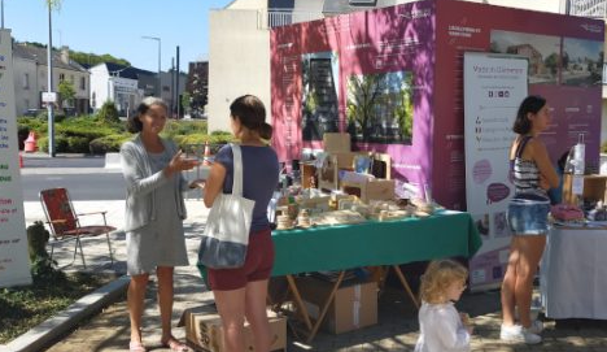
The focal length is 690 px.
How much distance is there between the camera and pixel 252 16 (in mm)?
30128

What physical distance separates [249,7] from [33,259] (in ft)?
92.8

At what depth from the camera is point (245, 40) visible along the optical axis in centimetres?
3028

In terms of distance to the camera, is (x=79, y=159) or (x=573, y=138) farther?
(x=79, y=159)

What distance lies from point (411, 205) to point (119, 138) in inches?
993

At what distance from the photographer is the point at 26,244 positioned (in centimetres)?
640

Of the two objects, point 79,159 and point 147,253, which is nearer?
point 147,253

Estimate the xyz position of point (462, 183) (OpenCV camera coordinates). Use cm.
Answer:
(155, 8, 670)

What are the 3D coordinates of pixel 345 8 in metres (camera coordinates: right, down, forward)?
(1.76, -6.95, 28.92)

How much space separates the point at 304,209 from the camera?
216 inches

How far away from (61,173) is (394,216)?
17596 millimetres

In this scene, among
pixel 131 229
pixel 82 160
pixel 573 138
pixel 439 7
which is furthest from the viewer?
pixel 82 160

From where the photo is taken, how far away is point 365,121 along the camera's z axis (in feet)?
23.7

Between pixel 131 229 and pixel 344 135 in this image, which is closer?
pixel 131 229

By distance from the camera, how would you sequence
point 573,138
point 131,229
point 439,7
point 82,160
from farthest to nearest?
1. point 82,160
2. point 573,138
3. point 439,7
4. point 131,229

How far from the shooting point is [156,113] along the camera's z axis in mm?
4777

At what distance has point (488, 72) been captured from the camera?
6.68 m

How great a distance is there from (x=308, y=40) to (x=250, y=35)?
22.9 metres

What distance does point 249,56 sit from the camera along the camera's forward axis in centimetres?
3031

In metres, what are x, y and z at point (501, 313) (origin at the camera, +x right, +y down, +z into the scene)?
(1.80, 1.25, 6.18)

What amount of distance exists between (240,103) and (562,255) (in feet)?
10.2

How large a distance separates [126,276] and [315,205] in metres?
2.58

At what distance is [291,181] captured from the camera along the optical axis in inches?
303
